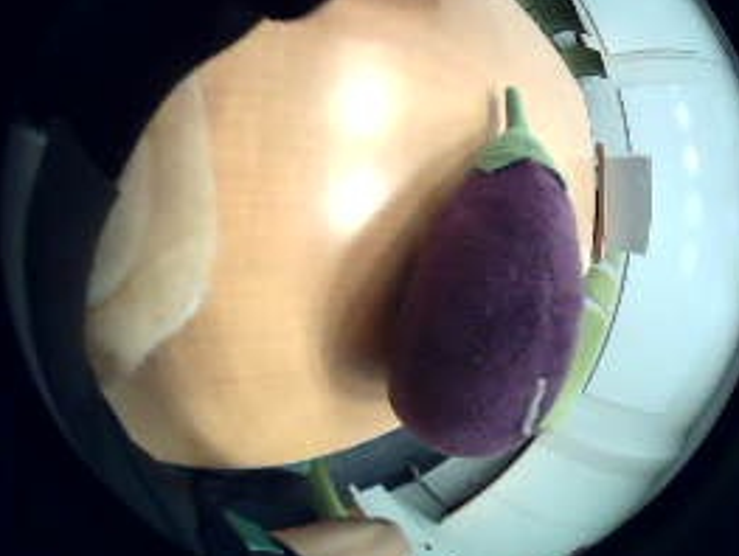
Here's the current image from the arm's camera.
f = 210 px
Who is nearer to the camera, the spot at (473, 346) or the spot at (361, 360)? Answer in a sentence.
=> In the comparison between the spot at (473, 346) and the spot at (361, 360), the closer to the camera is the spot at (473, 346).
Checking: how far is the spot at (400, 293) from my camera right now, in millimeters? Answer in a sentence.
=> From the lens, the spot at (400, 293) is about 104 mm away.
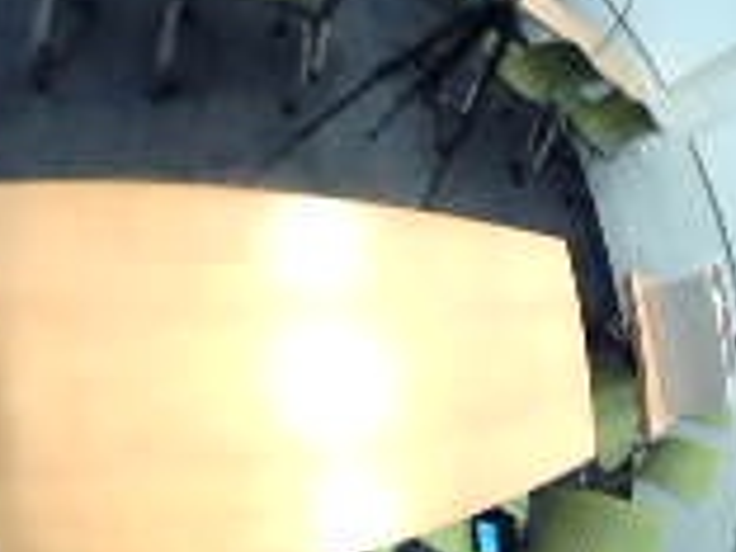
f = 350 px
Checking: how far is the spot at (228, 464) from my camera right now, in millimeters? Answer in a sentence.
=> From the lens, the spot at (228, 464) is about 310 mm away.
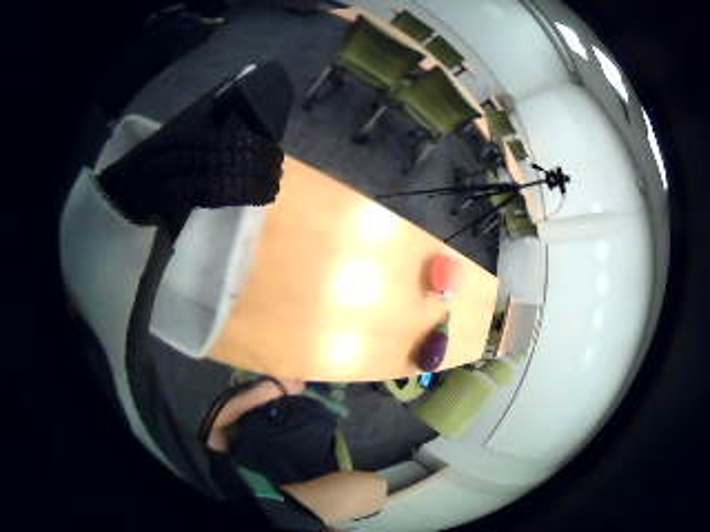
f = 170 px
Checking: how far is the spot at (329, 400) from my camera right now, in millimeters? Answer in a sentence.
=> From the lens, the spot at (329, 400) is about 461 mm away.
